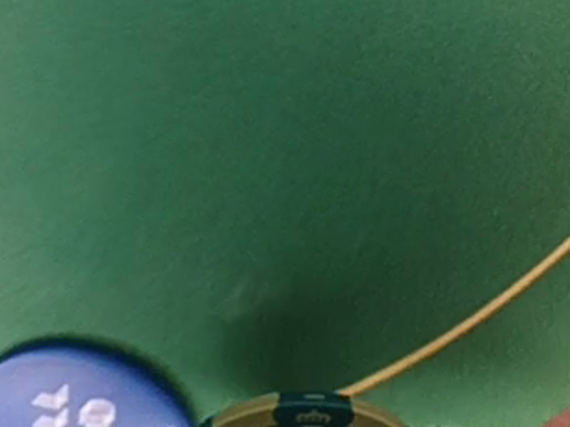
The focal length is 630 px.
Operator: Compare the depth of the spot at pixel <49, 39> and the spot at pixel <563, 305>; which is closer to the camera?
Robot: spot at pixel <49, 39>
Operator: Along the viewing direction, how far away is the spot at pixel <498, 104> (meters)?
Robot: 0.106
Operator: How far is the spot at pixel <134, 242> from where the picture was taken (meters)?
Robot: 0.109
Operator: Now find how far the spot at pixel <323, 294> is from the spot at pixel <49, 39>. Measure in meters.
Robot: 0.066
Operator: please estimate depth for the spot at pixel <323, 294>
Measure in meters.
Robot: 0.115
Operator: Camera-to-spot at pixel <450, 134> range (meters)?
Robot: 0.107
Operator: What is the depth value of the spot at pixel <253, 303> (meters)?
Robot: 0.114
